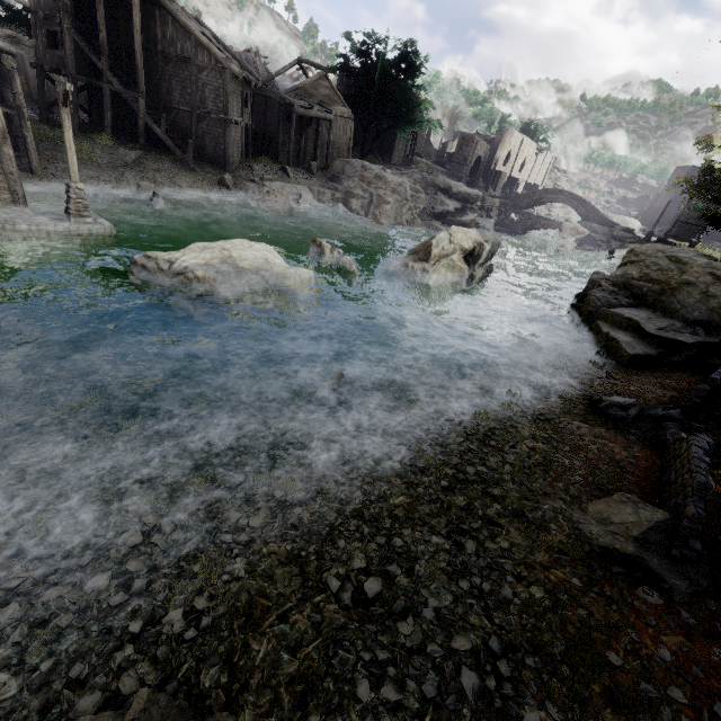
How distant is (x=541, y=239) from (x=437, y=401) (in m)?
41.1

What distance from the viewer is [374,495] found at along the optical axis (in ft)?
20.4

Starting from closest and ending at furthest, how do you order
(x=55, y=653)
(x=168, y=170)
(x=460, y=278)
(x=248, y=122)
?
(x=55, y=653), (x=460, y=278), (x=168, y=170), (x=248, y=122)

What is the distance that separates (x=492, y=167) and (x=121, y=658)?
7484cm

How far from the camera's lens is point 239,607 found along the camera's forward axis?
4406mm

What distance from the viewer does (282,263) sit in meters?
15.3

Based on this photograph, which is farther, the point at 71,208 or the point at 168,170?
the point at 168,170

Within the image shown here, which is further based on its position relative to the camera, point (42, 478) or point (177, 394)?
point (177, 394)

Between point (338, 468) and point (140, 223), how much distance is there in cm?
1868

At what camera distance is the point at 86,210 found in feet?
51.1

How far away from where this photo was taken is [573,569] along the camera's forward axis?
504cm

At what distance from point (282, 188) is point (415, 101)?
2501 centimetres

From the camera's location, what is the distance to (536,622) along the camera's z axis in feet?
14.3

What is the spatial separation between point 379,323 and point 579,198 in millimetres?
49661

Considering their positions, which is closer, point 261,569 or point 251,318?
point 261,569

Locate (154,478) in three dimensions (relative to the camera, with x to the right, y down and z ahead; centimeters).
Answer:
(-360, 206, 632)

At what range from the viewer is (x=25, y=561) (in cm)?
475

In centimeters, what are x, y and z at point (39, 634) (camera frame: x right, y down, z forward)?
(-353, 302, 397)

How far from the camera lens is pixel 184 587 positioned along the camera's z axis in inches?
181

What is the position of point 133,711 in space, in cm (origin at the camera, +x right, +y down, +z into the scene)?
(-193, 298, 306)

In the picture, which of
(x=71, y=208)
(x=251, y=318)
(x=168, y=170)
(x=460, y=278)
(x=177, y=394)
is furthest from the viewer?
(x=168, y=170)

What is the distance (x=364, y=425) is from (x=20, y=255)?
49.9ft

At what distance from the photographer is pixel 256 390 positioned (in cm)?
933
